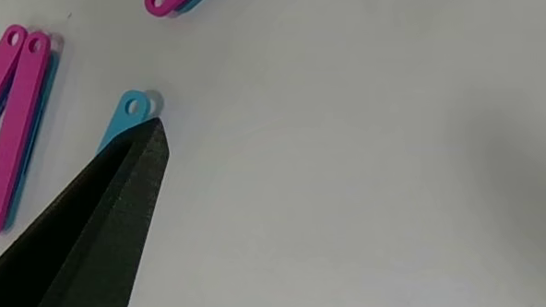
| farther target (the spot at pixel (x=169, y=177), the spot at pixel (x=430, y=93)) | the spot at pixel (x=169, y=177) |
| camera range to the spot at pixel (x=221, y=65) | 0.34 metres |
| camera range to the spot at pixel (x=133, y=6) | 0.38 metres |
| closer: the spot at pixel (x=27, y=87) or the spot at pixel (x=268, y=154) | the spot at pixel (x=268, y=154) |
| the spot at pixel (x=431, y=296) camera range | 0.27 metres |
| the spot at pixel (x=268, y=154) → the spot at pixel (x=431, y=296) length | 0.11 metres |
